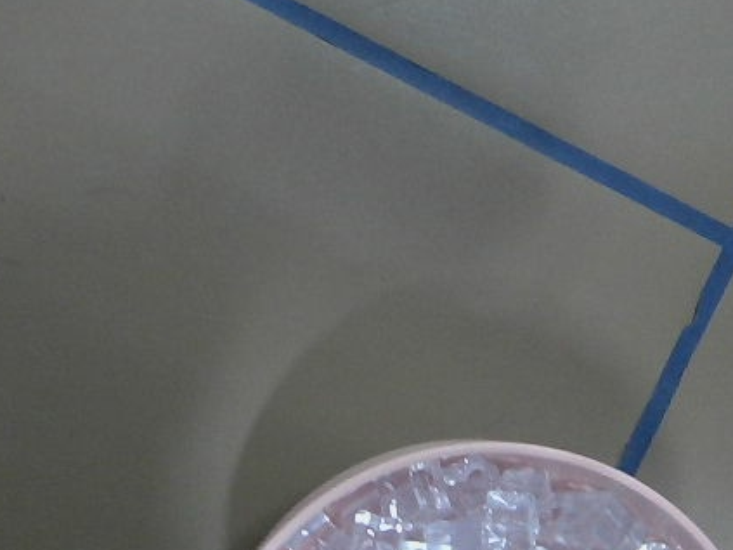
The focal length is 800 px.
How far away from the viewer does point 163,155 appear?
348 mm

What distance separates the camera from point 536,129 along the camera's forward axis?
14.62 inches

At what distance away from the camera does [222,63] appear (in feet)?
1.15

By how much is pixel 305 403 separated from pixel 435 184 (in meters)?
0.12

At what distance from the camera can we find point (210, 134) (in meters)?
0.35

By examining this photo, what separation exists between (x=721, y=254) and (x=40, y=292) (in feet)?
1.02

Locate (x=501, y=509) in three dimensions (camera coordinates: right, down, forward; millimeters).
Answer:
(51, 89, 312)

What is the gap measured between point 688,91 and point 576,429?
6.50 inches

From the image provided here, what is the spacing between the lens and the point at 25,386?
0.34 metres

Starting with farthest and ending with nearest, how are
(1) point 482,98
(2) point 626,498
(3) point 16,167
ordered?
(1) point 482,98 > (3) point 16,167 > (2) point 626,498

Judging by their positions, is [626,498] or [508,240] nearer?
[626,498]

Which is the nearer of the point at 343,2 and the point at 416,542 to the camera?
the point at 416,542

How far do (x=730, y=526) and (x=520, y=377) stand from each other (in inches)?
4.85

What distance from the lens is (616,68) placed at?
376 mm

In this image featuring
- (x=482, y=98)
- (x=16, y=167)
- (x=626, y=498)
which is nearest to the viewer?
(x=626, y=498)

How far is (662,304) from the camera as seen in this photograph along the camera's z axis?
1.253 feet

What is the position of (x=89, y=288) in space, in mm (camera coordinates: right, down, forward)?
(-122, 6, 345)

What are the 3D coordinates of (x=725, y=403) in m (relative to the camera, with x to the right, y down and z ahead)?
(0.167, 0.060, 0.388)

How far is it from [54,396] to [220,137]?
0.14 m

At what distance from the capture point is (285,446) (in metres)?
0.36

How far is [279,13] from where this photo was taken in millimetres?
354

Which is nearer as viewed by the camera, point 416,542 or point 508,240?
point 416,542

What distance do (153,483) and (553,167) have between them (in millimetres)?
230
